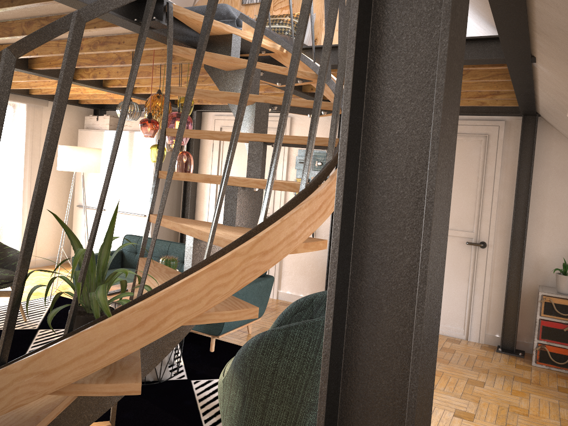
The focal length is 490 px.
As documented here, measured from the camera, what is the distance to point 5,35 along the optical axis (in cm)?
334

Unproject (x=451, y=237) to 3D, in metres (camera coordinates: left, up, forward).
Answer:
(-1.79, -0.49, 5.24)

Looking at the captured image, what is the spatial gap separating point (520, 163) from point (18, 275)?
462cm

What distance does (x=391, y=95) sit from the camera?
72 centimetres

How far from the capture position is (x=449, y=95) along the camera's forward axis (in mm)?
663

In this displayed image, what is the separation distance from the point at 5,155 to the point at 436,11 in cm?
686

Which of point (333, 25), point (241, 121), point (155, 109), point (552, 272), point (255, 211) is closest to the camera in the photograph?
point (241, 121)

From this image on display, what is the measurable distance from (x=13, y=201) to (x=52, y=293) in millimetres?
1579

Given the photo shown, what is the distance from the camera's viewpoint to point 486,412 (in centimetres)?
354

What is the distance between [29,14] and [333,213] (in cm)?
369

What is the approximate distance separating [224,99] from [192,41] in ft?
2.42

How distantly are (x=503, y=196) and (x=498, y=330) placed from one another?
54.4 inches

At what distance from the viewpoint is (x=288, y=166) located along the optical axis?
6.17 m

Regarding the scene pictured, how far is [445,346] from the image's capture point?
4.89 metres

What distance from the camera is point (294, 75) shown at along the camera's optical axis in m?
1.88

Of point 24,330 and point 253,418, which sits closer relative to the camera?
point 253,418

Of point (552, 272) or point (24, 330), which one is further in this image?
point (552, 272)

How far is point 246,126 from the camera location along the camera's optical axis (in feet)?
9.47

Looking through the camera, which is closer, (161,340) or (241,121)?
(241,121)

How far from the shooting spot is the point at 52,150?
1.58 m

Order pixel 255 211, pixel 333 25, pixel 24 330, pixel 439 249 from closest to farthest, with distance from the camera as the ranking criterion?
pixel 439 249 < pixel 333 25 < pixel 255 211 < pixel 24 330

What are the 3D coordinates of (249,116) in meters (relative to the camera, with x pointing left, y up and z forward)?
(0.20, 0.44, 2.85)

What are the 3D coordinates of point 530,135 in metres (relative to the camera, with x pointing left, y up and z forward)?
(-2.42, 0.56, 4.83)
